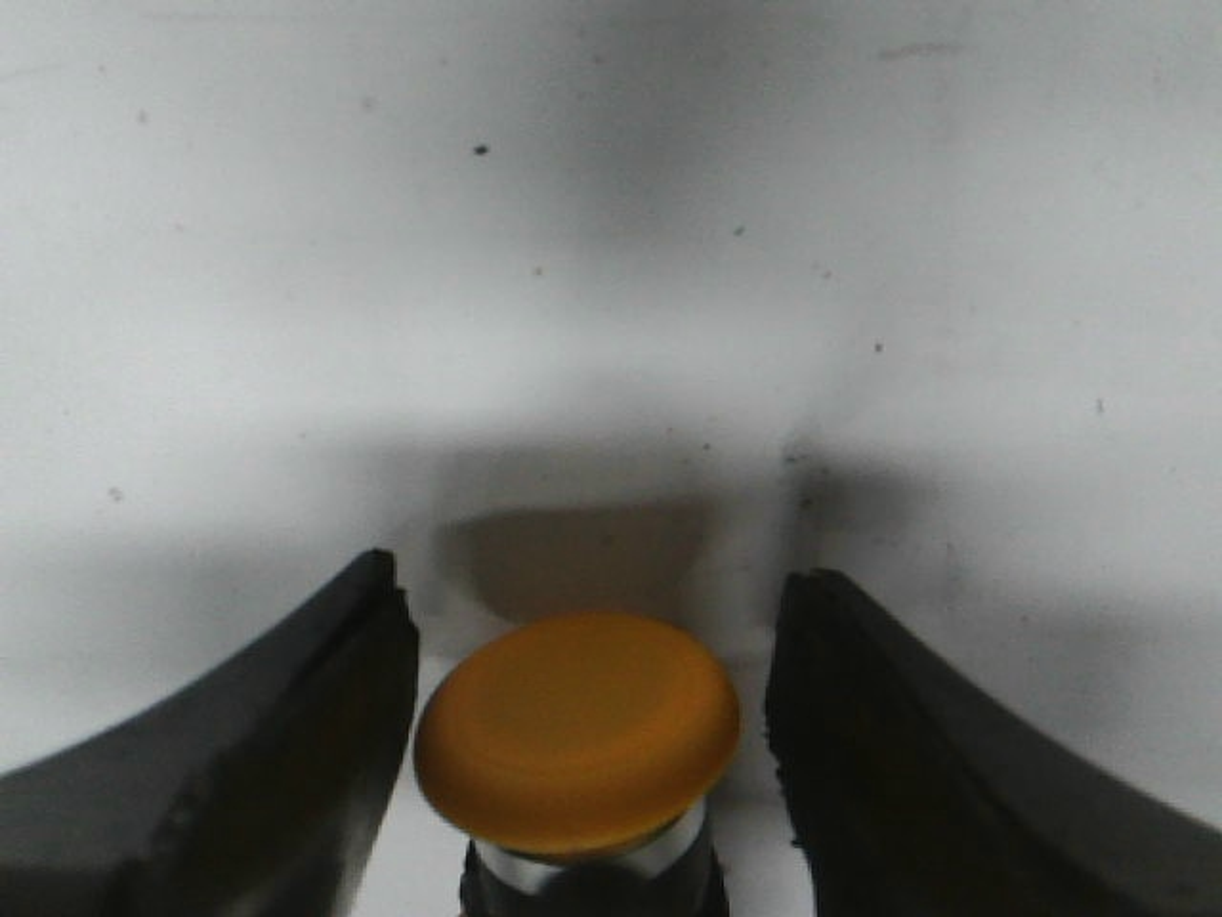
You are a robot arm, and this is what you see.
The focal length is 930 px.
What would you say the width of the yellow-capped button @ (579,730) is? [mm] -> 37 mm, roughly.
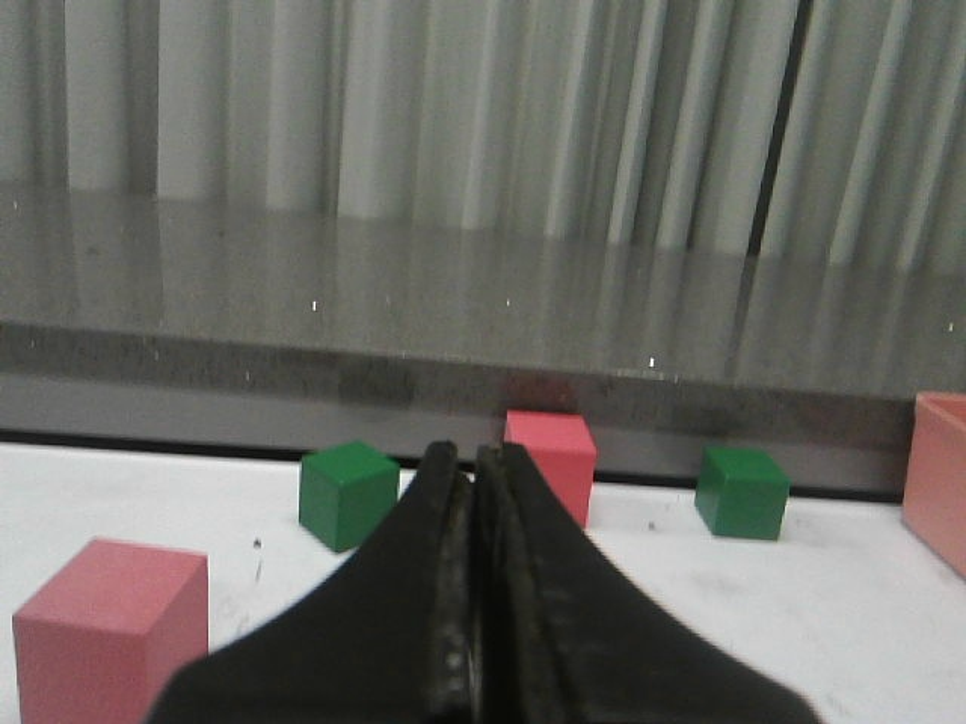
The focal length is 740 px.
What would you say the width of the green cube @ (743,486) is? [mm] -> 63 mm, roughly.
